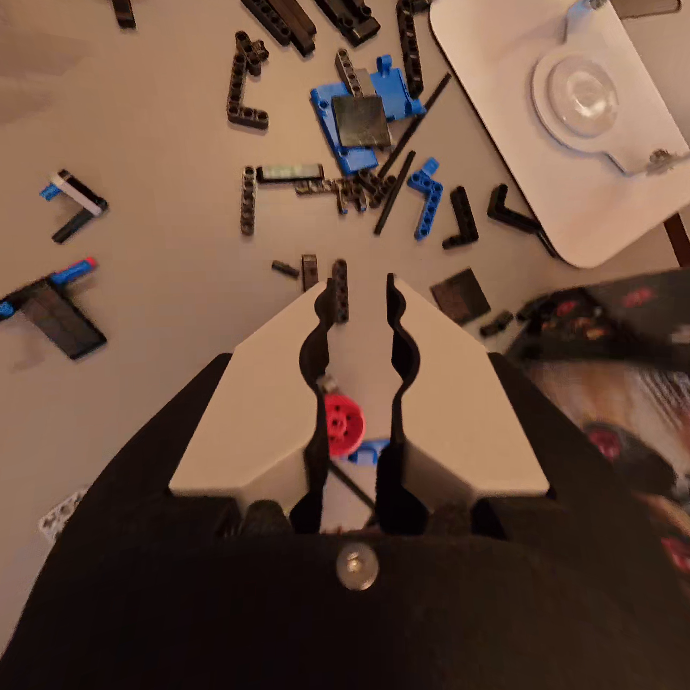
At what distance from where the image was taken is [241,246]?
0.21m

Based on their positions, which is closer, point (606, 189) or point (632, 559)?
point (632, 559)

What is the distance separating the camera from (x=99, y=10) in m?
0.19

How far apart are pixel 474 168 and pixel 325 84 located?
0.11m

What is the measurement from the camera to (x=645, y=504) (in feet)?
0.69

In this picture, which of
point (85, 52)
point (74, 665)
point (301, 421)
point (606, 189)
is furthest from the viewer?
point (606, 189)

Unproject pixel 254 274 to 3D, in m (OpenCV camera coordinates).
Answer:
(-0.052, -0.042, 0.207)

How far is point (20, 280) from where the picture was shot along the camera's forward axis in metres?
0.18

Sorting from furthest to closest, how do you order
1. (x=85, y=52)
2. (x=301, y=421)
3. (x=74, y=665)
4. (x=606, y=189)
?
1. (x=606, y=189)
2. (x=85, y=52)
3. (x=301, y=421)
4. (x=74, y=665)

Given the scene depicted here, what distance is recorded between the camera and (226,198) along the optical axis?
0.20m

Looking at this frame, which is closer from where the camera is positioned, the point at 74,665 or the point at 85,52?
the point at 74,665

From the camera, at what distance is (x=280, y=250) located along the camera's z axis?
210 mm

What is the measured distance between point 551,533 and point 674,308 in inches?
5.96

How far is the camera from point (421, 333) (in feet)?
0.33

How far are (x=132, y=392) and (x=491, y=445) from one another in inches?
7.24

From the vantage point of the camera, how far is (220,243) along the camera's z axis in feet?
0.67

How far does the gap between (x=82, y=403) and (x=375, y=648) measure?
196mm

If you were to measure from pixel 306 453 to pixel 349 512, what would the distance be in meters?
0.16

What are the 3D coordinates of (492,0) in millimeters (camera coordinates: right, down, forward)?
(109, -255, 241)

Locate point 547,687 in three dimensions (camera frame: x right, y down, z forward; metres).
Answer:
(0.022, 0.037, 0.042)

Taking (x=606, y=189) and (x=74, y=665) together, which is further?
(x=606, y=189)

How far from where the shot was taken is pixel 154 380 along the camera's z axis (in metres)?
0.20

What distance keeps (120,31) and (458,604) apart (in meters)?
0.29
